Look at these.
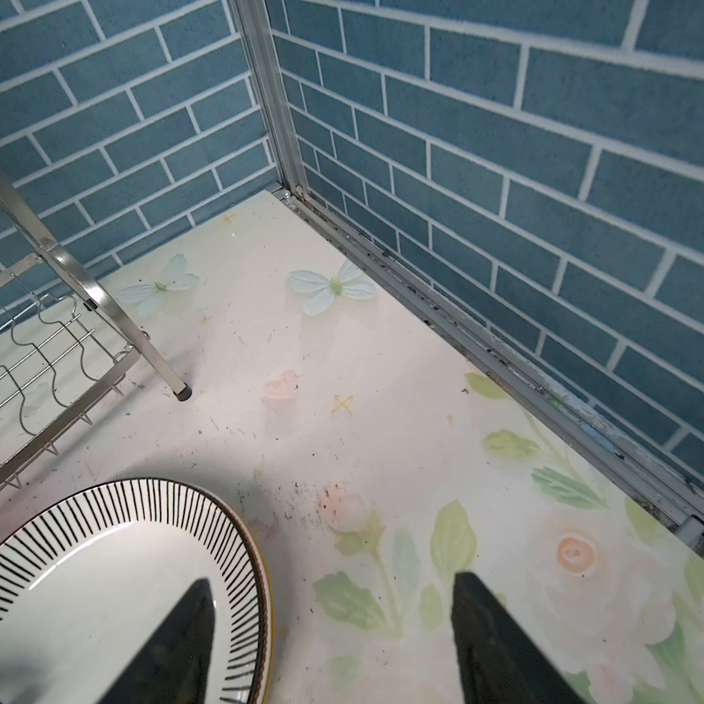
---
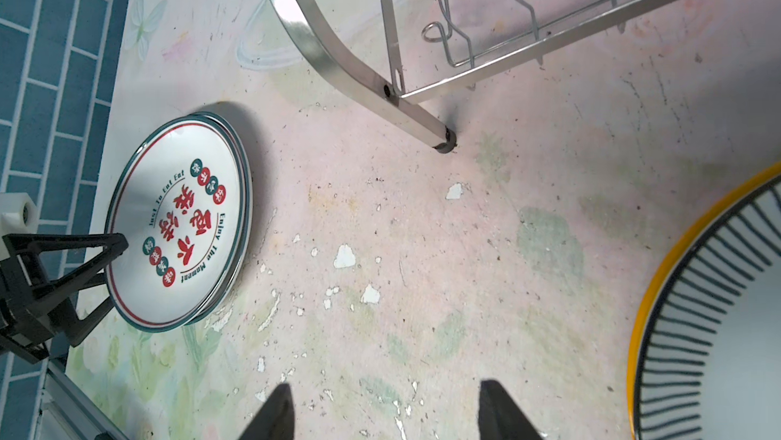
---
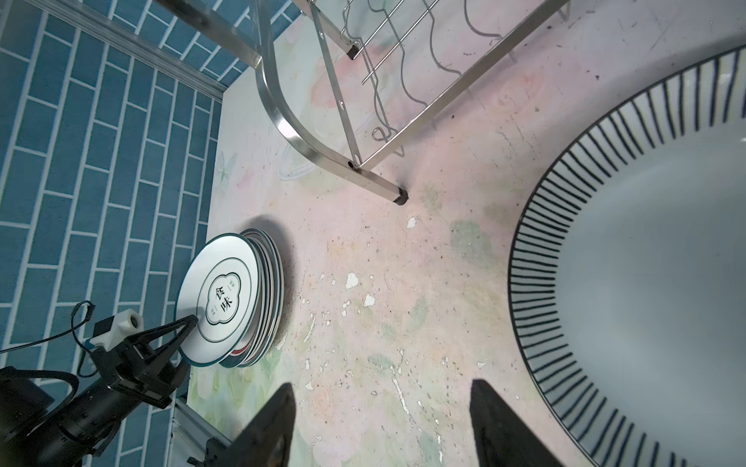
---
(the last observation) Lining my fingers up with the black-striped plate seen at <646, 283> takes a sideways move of 6.1 inches to the right.
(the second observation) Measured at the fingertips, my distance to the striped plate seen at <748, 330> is 5.9 inches.
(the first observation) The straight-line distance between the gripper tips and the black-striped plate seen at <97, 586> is 11.7 inches.
